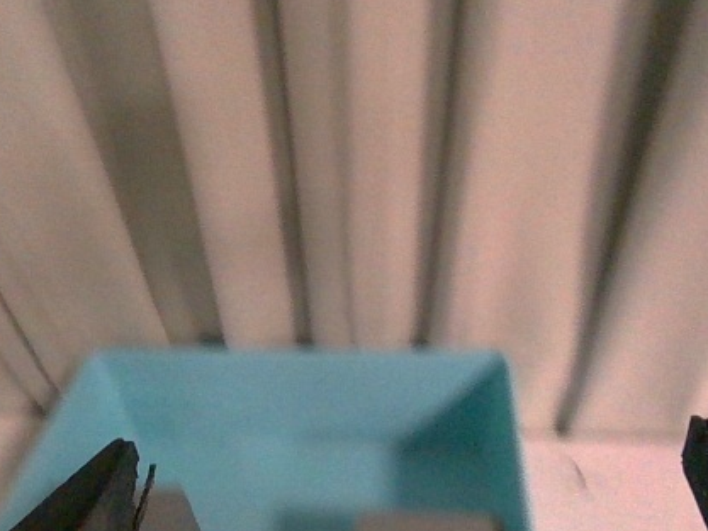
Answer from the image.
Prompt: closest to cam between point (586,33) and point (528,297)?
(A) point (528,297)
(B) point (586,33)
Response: (B)

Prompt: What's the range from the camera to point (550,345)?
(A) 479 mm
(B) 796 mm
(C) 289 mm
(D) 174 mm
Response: (A)

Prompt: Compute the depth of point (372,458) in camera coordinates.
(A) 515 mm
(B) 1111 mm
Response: (A)

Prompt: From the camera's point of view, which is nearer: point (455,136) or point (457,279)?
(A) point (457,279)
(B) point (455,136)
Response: (B)

